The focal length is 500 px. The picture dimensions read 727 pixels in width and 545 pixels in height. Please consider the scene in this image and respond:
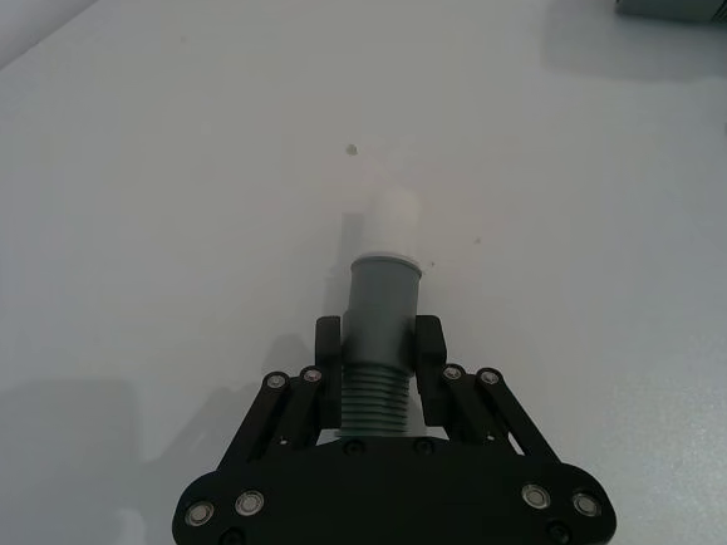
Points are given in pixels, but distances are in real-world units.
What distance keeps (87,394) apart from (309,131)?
5.58 inches

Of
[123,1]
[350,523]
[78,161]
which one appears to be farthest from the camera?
[123,1]

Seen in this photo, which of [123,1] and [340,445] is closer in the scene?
[340,445]

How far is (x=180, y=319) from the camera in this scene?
7.50 inches

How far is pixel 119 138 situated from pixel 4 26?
4.12 inches

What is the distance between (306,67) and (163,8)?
96 millimetres

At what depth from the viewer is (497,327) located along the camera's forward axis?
0.182 meters

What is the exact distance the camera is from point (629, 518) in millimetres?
154

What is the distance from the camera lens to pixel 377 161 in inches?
8.54

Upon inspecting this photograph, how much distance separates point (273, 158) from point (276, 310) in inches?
2.84

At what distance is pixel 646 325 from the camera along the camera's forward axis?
0.588ft

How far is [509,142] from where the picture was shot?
218 mm

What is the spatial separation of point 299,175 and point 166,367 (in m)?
0.096

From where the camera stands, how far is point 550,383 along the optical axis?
6.81 inches

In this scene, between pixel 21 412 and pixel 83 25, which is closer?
pixel 21 412

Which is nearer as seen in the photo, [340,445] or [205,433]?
[340,445]

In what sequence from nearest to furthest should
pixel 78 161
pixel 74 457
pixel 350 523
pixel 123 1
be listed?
1. pixel 350 523
2. pixel 74 457
3. pixel 78 161
4. pixel 123 1

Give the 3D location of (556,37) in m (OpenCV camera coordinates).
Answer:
(0.095, -0.115, 0.242)

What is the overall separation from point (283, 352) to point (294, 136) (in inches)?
3.96

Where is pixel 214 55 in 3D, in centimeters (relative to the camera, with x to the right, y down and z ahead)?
(-7.6, -11.0, 25.0)

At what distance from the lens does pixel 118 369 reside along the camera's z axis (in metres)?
0.183

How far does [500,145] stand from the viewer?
0.218 metres

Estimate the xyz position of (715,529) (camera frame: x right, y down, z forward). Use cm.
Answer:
(10.9, 8.0, 15.2)
